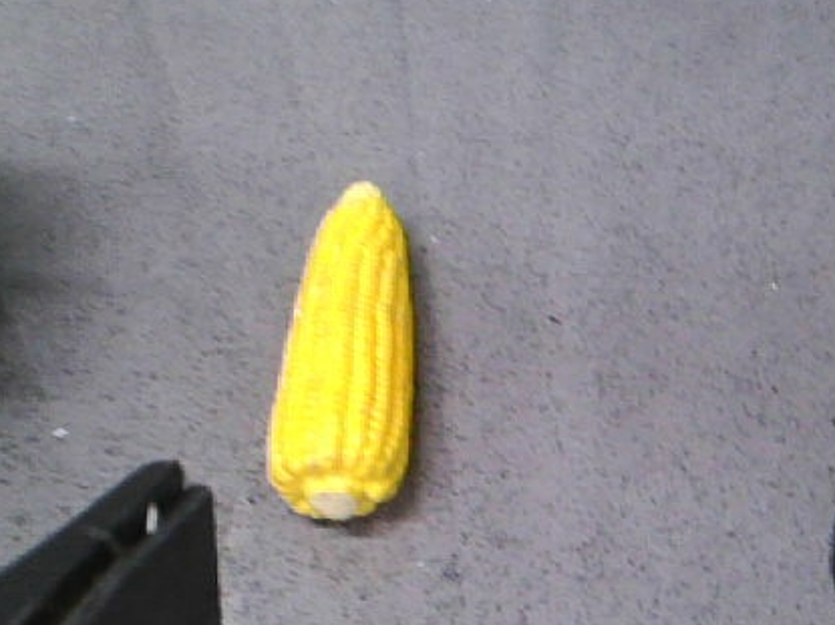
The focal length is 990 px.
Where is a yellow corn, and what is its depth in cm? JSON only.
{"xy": [343, 398], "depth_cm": 35.7}
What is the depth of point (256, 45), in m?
0.64
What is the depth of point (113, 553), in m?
0.09
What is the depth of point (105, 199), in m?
0.52
